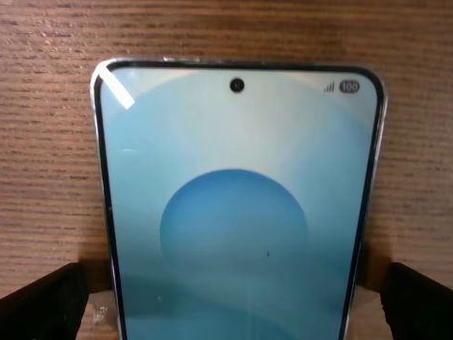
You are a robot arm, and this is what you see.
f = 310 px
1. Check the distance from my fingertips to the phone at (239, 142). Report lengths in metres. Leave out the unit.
0.05
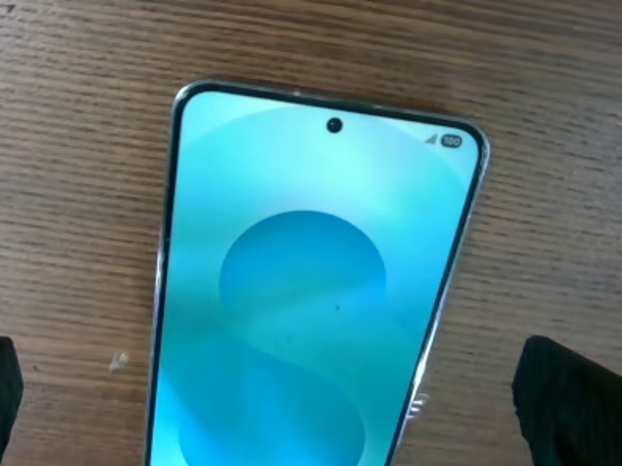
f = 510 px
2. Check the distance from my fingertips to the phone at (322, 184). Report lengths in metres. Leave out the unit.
0.04
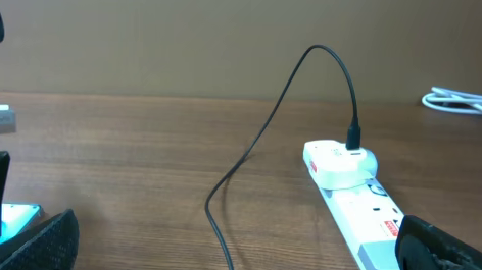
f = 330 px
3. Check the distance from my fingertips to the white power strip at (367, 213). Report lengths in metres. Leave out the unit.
0.27
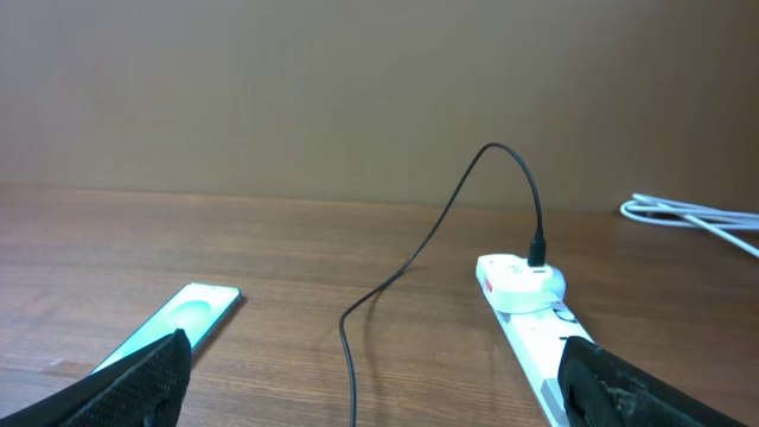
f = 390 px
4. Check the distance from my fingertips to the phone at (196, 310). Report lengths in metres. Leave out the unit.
0.34
